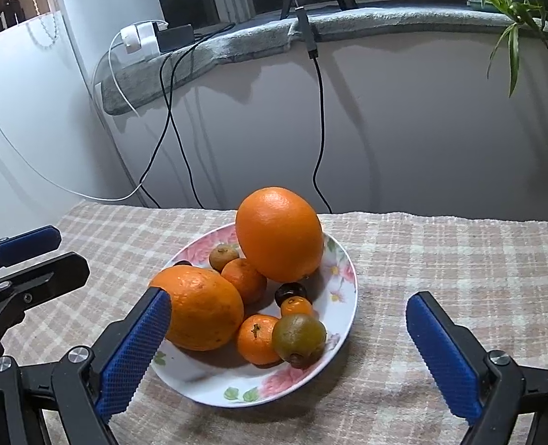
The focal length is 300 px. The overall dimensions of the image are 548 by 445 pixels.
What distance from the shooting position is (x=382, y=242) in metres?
0.278

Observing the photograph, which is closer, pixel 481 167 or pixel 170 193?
pixel 481 167

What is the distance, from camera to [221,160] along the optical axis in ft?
1.767

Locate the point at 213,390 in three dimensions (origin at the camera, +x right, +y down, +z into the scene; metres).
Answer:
(-0.042, 0.114, 0.180)

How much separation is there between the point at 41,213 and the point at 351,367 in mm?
586

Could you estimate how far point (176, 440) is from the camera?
171 millimetres

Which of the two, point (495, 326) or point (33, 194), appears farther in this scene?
point (33, 194)

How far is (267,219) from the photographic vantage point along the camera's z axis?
0.219 m

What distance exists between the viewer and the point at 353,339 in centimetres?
21.2

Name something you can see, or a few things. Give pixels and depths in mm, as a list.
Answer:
- checked tablecloth [457,272]: 228 mm

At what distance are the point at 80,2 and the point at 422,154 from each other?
74.3cm

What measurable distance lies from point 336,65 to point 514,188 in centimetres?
32.7

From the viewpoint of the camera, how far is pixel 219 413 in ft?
0.617

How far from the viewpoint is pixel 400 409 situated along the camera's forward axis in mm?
160

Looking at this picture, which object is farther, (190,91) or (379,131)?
(190,91)

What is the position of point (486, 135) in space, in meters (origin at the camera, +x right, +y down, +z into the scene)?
(0.291, -0.116, 0.330)

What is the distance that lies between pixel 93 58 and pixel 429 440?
2.591 ft

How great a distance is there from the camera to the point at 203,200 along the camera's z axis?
63.0 centimetres
